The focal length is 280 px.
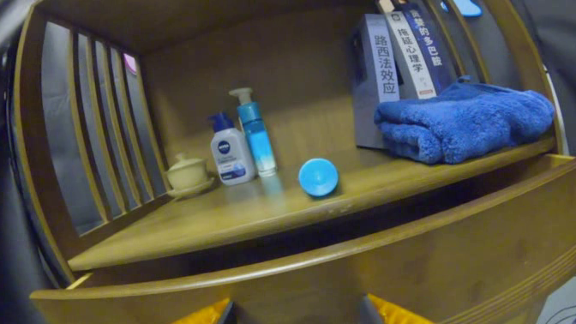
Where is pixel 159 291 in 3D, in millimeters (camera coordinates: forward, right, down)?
(139, -79, 86)

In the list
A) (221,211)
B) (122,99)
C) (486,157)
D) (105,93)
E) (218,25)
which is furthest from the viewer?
(218,25)

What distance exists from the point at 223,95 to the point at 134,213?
31.7 cm

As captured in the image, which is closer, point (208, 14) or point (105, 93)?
point (105, 93)

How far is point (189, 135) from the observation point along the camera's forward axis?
558 millimetres

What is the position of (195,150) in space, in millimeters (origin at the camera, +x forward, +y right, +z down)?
(561, -190, -31)

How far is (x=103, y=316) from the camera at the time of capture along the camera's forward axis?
0.455 feet

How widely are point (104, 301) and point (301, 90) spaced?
518 millimetres

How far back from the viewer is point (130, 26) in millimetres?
396

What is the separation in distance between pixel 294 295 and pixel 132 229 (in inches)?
10.31

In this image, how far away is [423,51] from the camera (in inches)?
14.65

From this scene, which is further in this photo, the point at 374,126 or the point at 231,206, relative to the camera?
the point at 374,126

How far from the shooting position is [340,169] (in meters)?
0.334

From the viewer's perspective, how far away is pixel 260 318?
0.454 ft

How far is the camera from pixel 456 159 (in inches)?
8.33

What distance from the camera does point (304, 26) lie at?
542mm

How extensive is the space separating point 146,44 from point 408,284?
2.093 feet

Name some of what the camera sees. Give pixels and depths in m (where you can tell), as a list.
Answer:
- blue pump bottle (258,134): 0.491 m
- cream lidded cup (187,173): 0.465 m
- countertop (189,224)
- folded blue towel (467,122): 0.207 m
- round blue cap (318,177): 0.224 m
